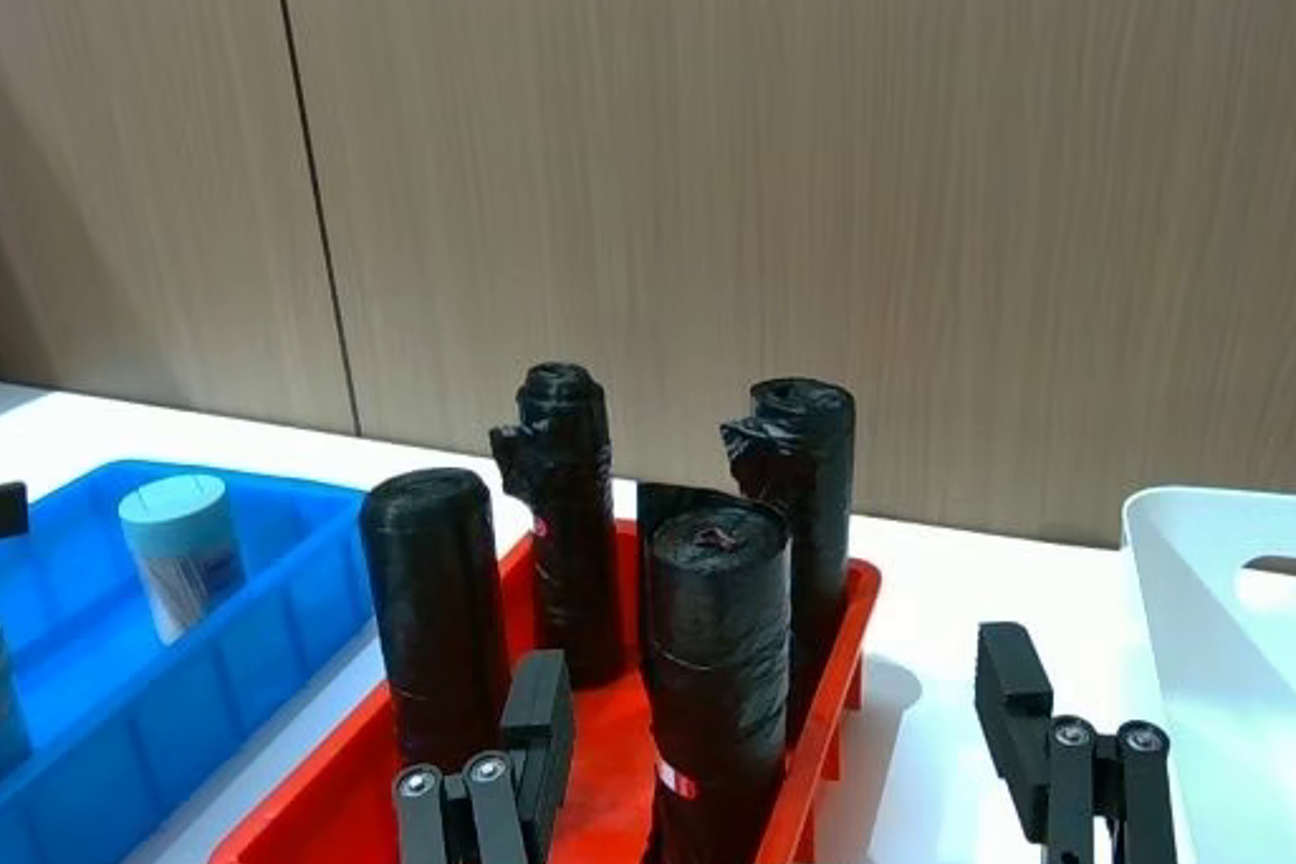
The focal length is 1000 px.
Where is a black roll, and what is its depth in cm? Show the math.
Position in the image: (428, 519)
Opposite edges: (380, 628), (501, 613)
Apparent size = √((501 − 380)² + (628 − 613)²) = 122 px
True size ≈ 4.2 cm
Distance from the camera = focal length × true size ÷ apparent size = 1000 × 4.2 ÷ 122 = 34.4 cm
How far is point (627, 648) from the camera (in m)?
0.51
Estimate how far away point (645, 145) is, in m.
0.61
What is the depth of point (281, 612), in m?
0.48
